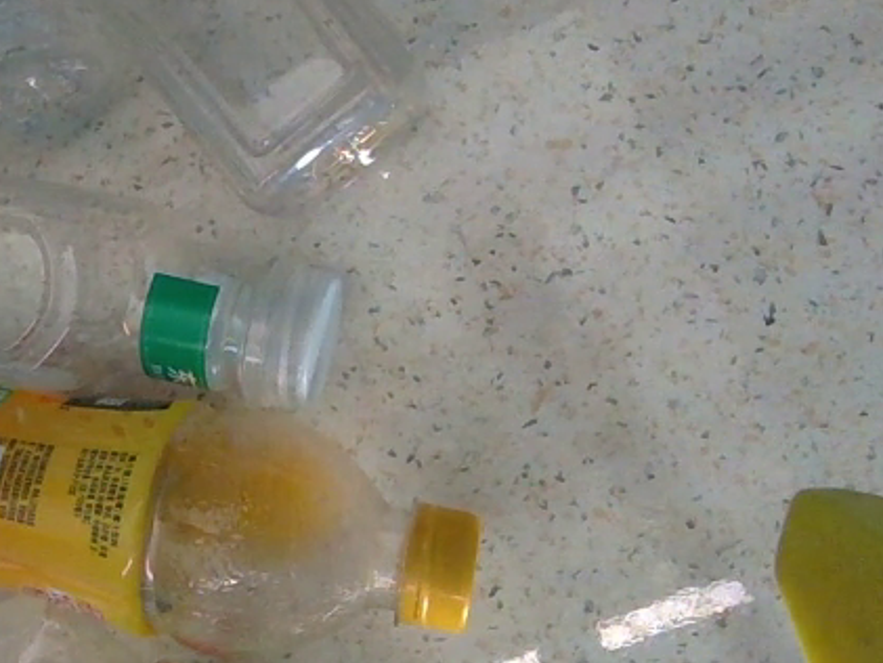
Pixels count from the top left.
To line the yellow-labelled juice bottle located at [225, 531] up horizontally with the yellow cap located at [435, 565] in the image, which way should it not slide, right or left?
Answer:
left
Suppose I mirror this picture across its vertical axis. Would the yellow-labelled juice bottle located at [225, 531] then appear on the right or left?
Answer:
right
